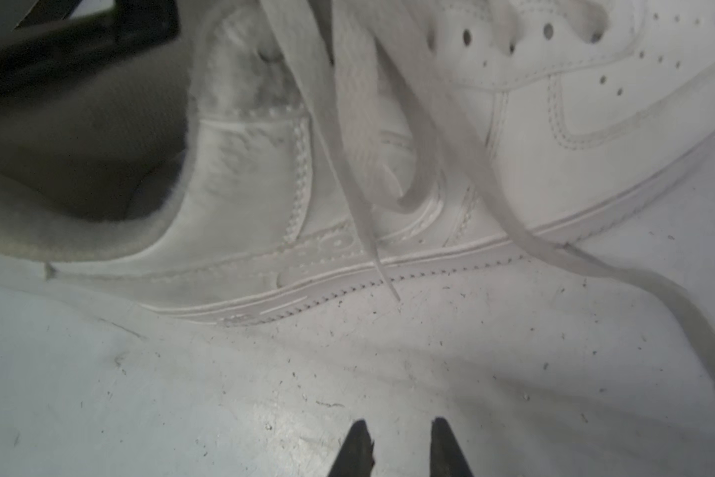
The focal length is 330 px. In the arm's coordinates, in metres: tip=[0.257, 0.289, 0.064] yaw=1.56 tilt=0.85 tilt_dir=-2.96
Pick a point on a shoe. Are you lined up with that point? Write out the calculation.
Shoe: pixel (530, 129)
Where the gripper would land if lowered straight down: (426, 422)
Error right in the picture ≈ 0.042 m
Error up in the picture ≈ 0.080 m
Picture right, in the arm's axes = (cos(yaw), sin(yaw)) = (cos(1.56), sin(1.56)) = (0.011, 1.000)
Picture up, in the arm's axes = (-sin(yaw), cos(yaw)) = (-1.000, 0.011)
Move = error right × picture right + error up × picture up = 0.042 × (0.011, 1.000) + 0.080 × (-1.000, 0.011) = (-0.080, 0.043) m
Goal = tip + move = (0.257, 0.289) + (-0.080, 0.043) = (0.177, 0.332) m
Distance to move = √((-0.080)² + 0.043²) = 0.091 m
Lined up (within 0.02 m)? 0.091 ≥ 0.02, so no
